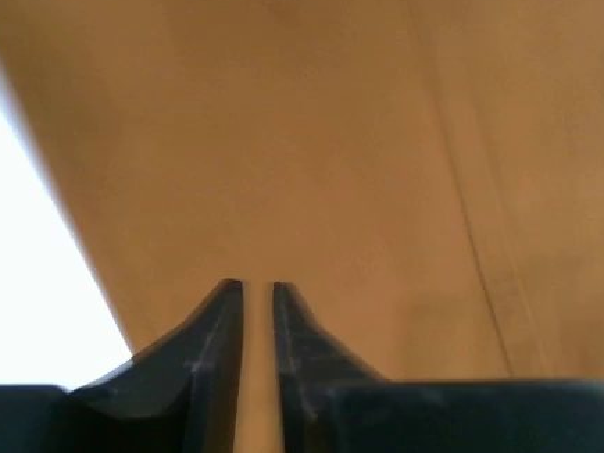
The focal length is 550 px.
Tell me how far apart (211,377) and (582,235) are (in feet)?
0.887

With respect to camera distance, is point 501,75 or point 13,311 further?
point 501,75

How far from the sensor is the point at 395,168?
252 mm

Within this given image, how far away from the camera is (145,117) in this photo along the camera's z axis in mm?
211

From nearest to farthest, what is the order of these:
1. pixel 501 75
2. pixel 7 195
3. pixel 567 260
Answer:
pixel 7 195
pixel 501 75
pixel 567 260

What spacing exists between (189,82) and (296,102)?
0.045m

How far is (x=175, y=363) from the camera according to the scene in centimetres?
8.6

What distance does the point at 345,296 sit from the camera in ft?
0.864

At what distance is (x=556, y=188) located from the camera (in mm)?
284

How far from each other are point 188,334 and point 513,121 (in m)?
0.215

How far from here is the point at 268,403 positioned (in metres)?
0.265

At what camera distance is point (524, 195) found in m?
0.279

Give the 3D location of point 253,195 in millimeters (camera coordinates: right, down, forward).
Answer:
(-21, -13, 234)

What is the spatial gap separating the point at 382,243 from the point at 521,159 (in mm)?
82

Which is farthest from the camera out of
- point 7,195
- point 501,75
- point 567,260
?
point 567,260

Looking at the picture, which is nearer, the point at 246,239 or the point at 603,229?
the point at 246,239

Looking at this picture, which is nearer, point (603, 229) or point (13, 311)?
point (13, 311)

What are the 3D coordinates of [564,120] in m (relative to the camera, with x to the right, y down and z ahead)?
(0.129, -0.052, 0.273)

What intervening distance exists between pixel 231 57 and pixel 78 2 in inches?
2.32

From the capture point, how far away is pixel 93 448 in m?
0.043

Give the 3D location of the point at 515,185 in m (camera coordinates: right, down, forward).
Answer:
(0.106, -0.020, 0.275)

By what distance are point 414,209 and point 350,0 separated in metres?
0.098

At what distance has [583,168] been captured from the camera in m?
0.286
